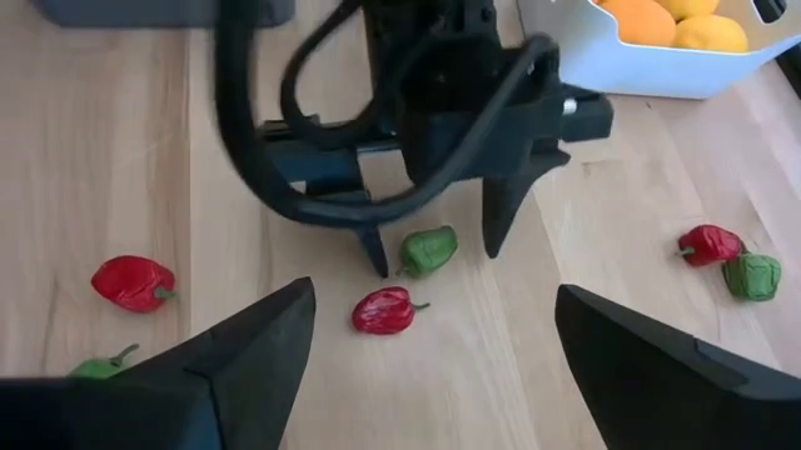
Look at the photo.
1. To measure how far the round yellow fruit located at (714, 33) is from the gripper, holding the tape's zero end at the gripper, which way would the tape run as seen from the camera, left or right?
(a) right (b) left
a
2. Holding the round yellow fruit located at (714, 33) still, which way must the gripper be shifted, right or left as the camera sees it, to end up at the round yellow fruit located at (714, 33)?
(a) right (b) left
a
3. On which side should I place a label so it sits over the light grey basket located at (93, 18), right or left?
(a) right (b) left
b
